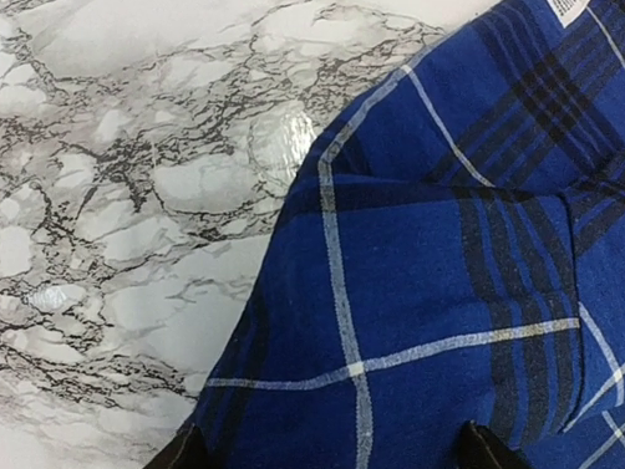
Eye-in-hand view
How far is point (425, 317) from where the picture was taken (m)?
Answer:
0.096 m.
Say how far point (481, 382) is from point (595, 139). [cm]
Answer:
14.7 cm.
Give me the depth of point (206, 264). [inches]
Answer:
6.1 in.
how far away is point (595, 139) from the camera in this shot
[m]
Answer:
0.166 m.
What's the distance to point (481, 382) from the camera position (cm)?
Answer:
9.0 cm.
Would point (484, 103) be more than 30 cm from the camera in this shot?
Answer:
No.
